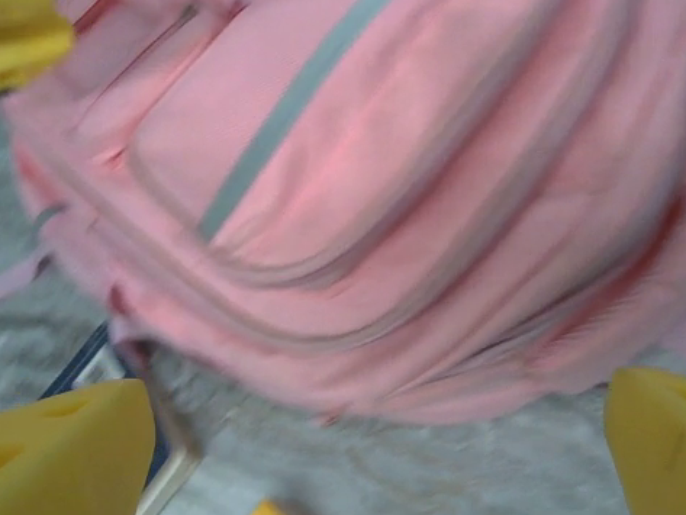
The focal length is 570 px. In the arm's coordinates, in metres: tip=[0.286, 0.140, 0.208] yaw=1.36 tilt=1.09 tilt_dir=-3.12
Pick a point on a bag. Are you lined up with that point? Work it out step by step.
Bag: pixel (383, 141)
Where the gripper would land if lowered vertically: (567, 497)
Gap right in the picture ≈ -0.030 m
Gap up in the picture ≈ 0.119 m
Picture right, in the arm's axes = (cos(yaw), sin(yaw)) = (cos(1.36), sin(1.36)) = (0.209, 0.978)
Picture up, in the arm's axes = (-sin(yaw), cos(yaw)) = (-0.978, 0.209)
Move = gap right · picture right + gap up · picture up = -0.030 · (0.209, 0.978) + 0.119 · (-0.978, 0.209) = (-0.123, -0.004) m
New position = tip + move = (0.286, 0.140) + (-0.123, -0.004) = (0.163, 0.136) m
Length of the move = √((-0.123)² + (-0.004)²) = 0.123 m
Lined up (within 0.02 m)? 0.123 ≥ 0.02, so no
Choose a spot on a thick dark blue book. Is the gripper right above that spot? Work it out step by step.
Thick dark blue book: pixel (99, 360)
Where the gripper would land if lowered vertically: (567, 497)
Gap right in the picture ≈ -0.281 m
Gap up in the picture ≈ 0.094 m
Picture right, in the arm's axes = (cos(yaw), sin(yaw)) = (cos(1.36), sin(1.36)) = (0.209, 0.978)
Picture up, in the arm's axes = (-sin(yaw), cos(yaw)) = (-0.978, 0.209)
Move = gap right · picture right + gap up · picture up = -0.281 · (0.209, 0.978) + 0.094 · (-0.978, 0.209) = (-0.151, -0.255) m
New position = tip + move = (0.286, 0.140) + (-0.151, -0.255) = (0.135, -0.115) m
Length of the move = √((-0.151)² + (-0.255)²) = 0.296 m
Lined up (within 0.02 m)? 0.296 ≥ 0.02, so no
